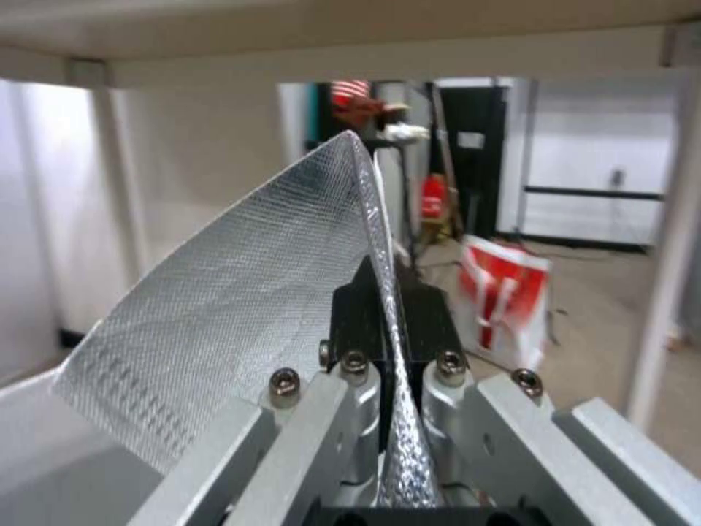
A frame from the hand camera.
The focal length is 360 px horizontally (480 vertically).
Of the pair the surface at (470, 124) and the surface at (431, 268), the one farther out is the surface at (470, 124).
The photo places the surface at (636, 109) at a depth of two hundred thirty-one centimetres.
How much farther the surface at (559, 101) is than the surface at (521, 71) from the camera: one hundred eighty-five centimetres.
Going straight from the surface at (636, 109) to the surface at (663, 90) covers fifteen centimetres.
